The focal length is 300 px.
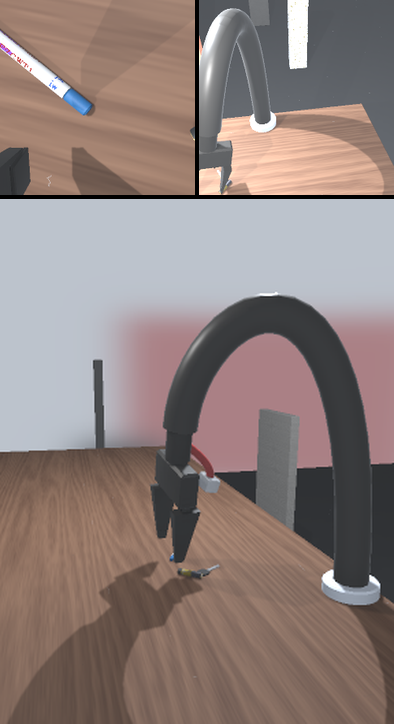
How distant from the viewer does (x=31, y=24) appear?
0.157 metres

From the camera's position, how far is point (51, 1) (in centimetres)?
15.1

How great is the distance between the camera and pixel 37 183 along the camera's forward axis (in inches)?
7.07

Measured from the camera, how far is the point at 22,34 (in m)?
0.160
